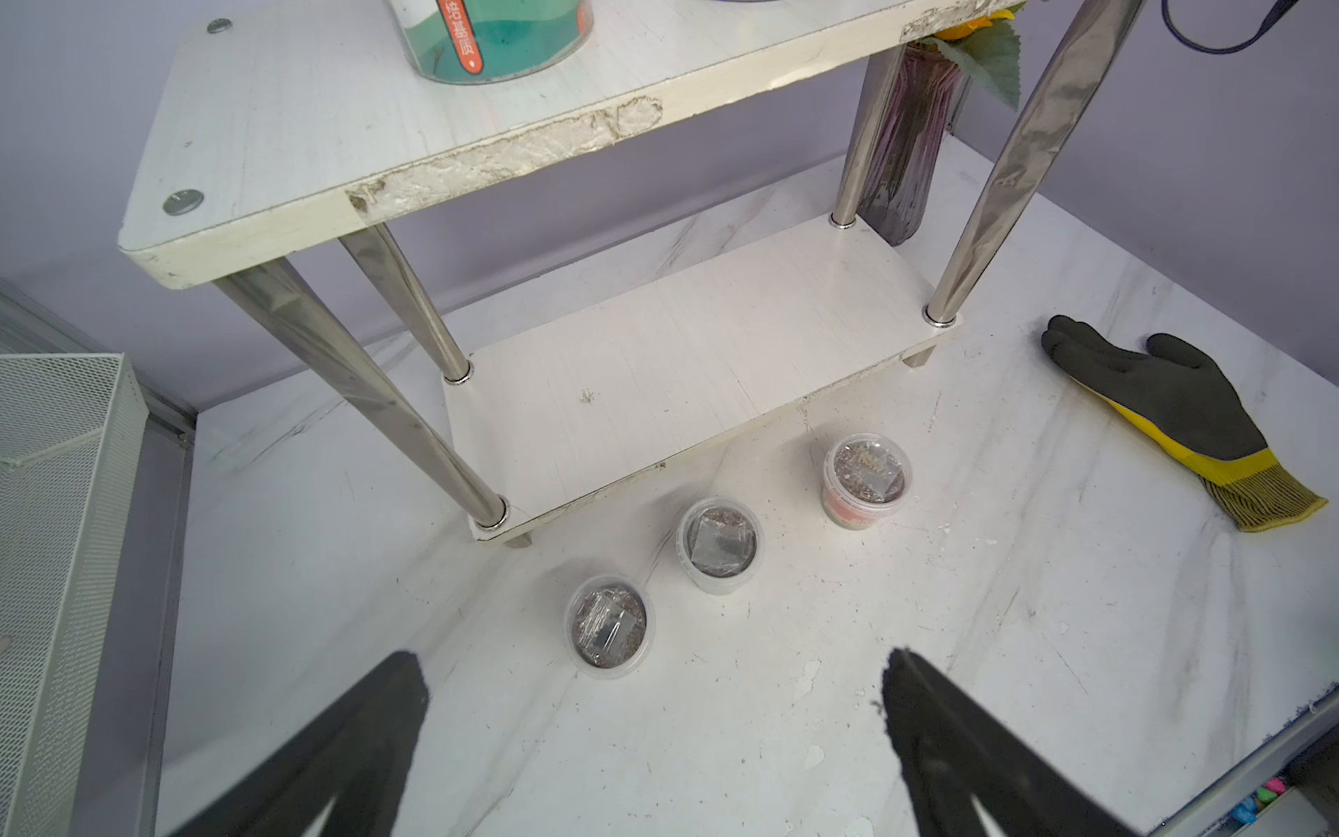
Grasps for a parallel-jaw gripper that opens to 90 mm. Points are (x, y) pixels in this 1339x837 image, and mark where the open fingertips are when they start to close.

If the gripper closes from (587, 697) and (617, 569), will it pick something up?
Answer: Yes

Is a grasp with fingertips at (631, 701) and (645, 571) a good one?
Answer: Yes

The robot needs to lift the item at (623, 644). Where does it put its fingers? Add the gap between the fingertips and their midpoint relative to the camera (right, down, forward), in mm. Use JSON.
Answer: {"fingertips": [[573, 680], [656, 587]], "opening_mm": 90, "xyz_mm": [-34, 164, 376]}

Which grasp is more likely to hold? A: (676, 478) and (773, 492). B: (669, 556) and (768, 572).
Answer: B

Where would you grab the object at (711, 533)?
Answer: [[667, 544], [773, 557]]

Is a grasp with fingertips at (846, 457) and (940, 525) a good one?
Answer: No

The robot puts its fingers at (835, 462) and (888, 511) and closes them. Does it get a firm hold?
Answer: No

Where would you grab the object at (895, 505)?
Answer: [[813, 459], [907, 520]]

